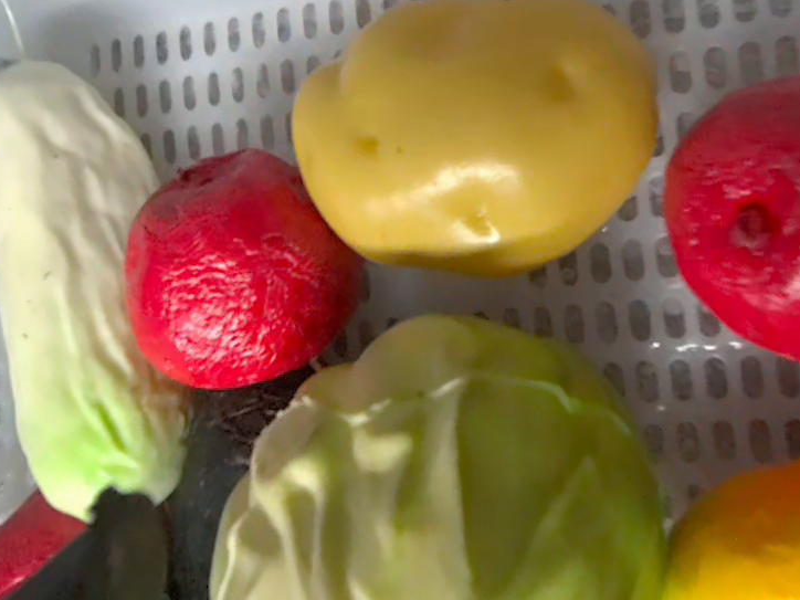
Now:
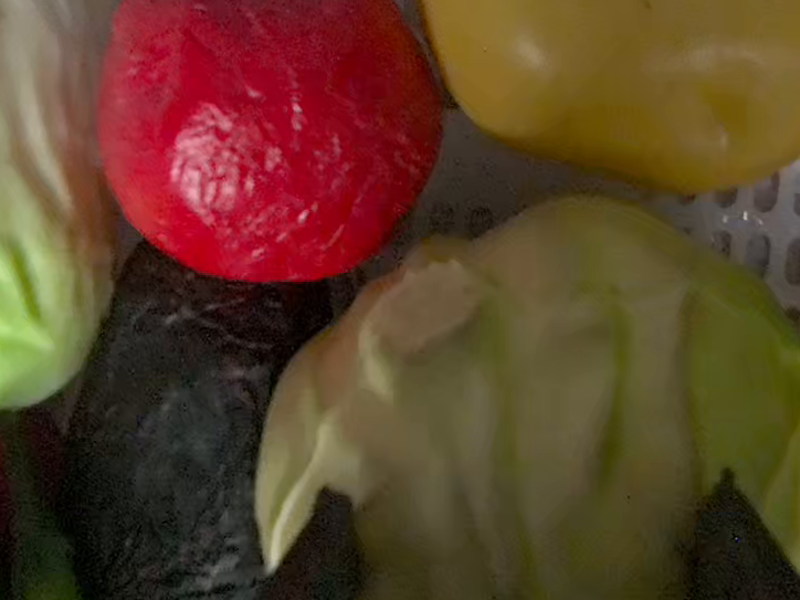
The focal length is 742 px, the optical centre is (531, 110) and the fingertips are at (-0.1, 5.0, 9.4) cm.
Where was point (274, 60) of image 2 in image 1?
[203, 246]
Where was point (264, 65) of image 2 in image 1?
[198, 251]
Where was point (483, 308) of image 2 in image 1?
[321, 427]
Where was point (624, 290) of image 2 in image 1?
[424, 391]
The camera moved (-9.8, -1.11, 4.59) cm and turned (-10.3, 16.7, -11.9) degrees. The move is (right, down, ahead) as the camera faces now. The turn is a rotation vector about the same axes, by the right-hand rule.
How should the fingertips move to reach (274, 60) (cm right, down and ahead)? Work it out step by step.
Match in image 1: (203, 246)
Lens distortion: small
With the camera's turn undone = (203, 246) rotated by (10.3, -16.7, 11.9) degrees = (-110, 16)
Shift in x = -110 − 274 = -384 px
Pixels from centre = -110 − 531 = -641 px
Depth = (focal length × move right − pixels from centre × move ahead) / shift = (742 × (-9.8) − (-641) × 4.59) / (-384) = (-7271.6 − (-2942.19)) / (-384) = -4329.41 / (-384) = 11.3 cm
Right of the camera = (x − centre x) × depth / focal length = (274 − 531) × 11.3 / 742 = -3.9 cm
Down from the camera = (y − centre y) × depth / focal length = (60 − 110) × 11.3 / 742 = -0.8 cm
From the fingertips = (right, down, depth) − fingertips = (-3.9, -0.8, 11.3) − (-0.1, 5.0, 9.4) = (-3.8, -5.8, 1.9) cm
Is that point where the fingertips would close? no
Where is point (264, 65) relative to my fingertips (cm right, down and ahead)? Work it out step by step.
Match in image 1: (198, 251)
Lens distortion: small
With the camera's turn undone = (198, 251) rotated by (10.3, -16.7, 11.9) degrees = (-118, 20)
Shift in x = -118 − 264 = -382 px
Pixels from centre = -118 − 531 = -649 px
Depth = (focal length × move right − pixels from centre × move ahead) / shift = (742 × (-9.8) − (-649) × 4.59) / (-382) = (-7271.6 − (-2978.91)) / (-382) = -4292.69 / (-382) = 11.2 cm
Right of the camera = (x − centre x) × depth / focal length = (264 − 531) × 11.2 / 742 = -4.0 cm
Down from the camera = (y − centre y) × depth / focal length = (65 − 110) × 11.2 / 742 = -0.7 cm
From the fingertips = (right, down, depth) − fingertips = (-4.0, -0.7, 11.2) − (-0.1, 5.0, 9.4) = (-3.9, -5.7, 1.8) cm
Is that point where the fingertips would close? no
